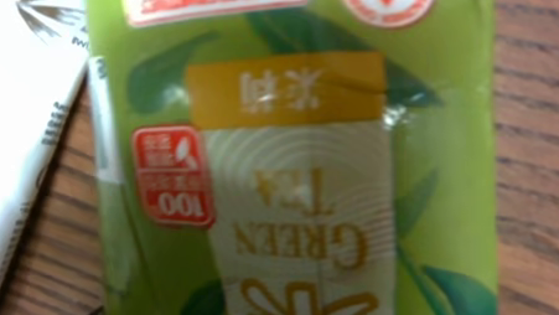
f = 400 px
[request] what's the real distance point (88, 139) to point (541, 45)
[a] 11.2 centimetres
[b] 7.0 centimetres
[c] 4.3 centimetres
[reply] a
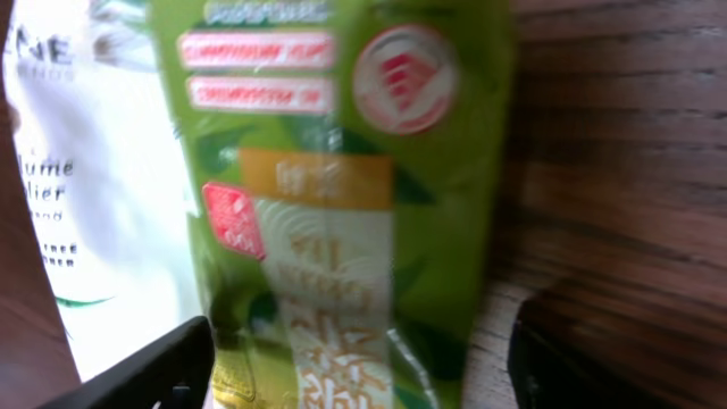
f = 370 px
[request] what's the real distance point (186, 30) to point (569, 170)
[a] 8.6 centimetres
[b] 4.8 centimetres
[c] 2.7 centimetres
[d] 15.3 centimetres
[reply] a
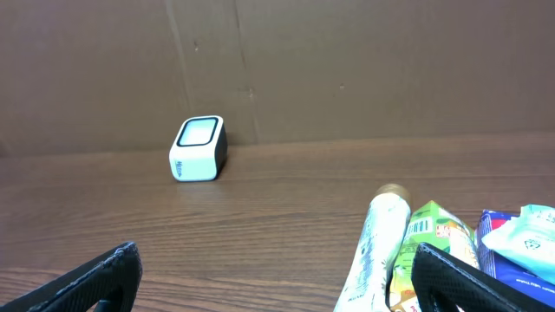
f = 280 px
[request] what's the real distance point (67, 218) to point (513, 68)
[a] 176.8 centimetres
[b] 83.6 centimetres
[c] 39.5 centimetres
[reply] b
